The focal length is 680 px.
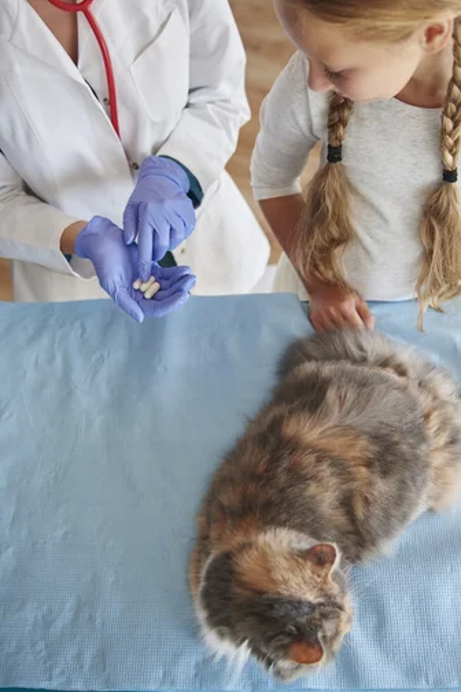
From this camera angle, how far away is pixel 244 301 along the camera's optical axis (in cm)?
126

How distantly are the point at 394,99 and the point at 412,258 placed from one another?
11.5 inches

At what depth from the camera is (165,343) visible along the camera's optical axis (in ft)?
3.94

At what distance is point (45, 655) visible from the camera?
948 millimetres

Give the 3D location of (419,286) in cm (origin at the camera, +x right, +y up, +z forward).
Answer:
(32, 10, 116)

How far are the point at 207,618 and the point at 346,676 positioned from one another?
20 centimetres

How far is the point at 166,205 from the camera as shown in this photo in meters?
1.21

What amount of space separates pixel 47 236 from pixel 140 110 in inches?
11.7

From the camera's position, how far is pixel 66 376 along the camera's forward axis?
3.88ft

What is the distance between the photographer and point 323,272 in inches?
47.2

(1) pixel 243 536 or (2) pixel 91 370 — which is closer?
(1) pixel 243 536

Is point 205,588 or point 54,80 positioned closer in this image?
point 205,588

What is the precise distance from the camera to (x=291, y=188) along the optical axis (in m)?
1.25

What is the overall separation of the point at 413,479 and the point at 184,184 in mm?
683

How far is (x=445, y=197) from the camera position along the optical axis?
3.45ft

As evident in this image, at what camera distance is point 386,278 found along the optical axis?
1.22m

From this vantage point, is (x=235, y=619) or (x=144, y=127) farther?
(x=144, y=127)

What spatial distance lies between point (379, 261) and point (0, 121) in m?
0.72

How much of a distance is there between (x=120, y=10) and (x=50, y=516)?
0.88 meters

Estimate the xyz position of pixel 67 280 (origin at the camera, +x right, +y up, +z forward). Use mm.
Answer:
(-342, 137, 1436)

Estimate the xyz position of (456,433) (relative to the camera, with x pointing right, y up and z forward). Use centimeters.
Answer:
(35, -13, 105)
